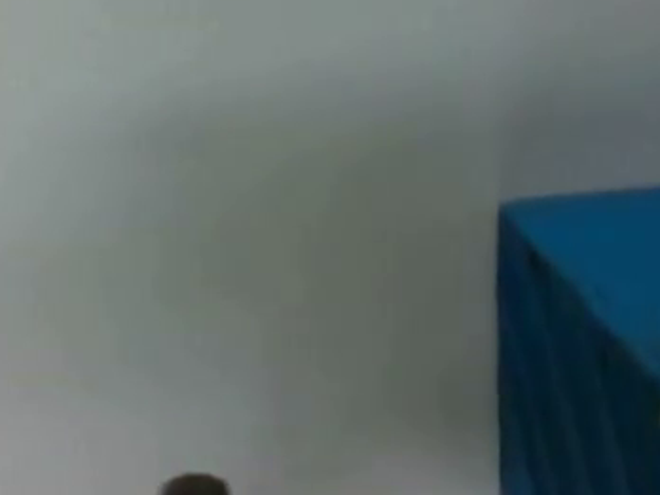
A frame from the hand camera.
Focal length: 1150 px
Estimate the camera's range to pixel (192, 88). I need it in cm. 12.8 centimeters
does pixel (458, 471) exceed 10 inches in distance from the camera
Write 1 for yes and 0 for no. 0
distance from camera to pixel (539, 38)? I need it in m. 0.133 meters
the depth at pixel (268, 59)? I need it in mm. 128 millimeters
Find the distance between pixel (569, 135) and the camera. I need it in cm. 13.7 centimeters
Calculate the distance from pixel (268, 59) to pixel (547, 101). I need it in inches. 1.3 inches
